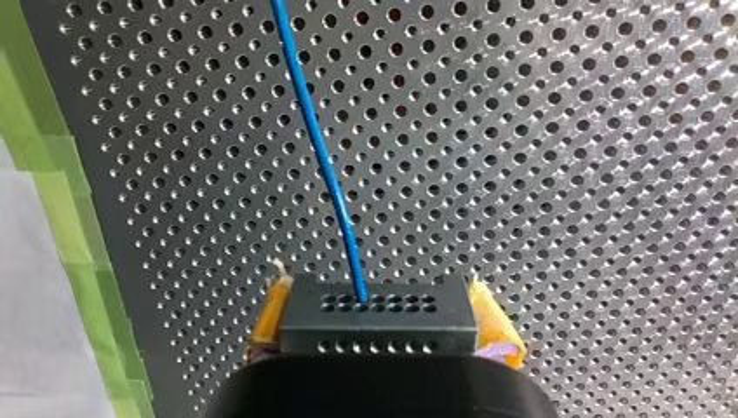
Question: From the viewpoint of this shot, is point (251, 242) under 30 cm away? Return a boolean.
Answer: False

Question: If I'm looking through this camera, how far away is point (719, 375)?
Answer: About 45.3 cm.

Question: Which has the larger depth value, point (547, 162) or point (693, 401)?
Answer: Point (693, 401).

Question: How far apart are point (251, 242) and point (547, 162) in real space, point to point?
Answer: About 22.7 cm.

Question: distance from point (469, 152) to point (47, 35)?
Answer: About 28.7 cm.

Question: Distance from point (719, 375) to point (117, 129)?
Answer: About 52.5 cm.

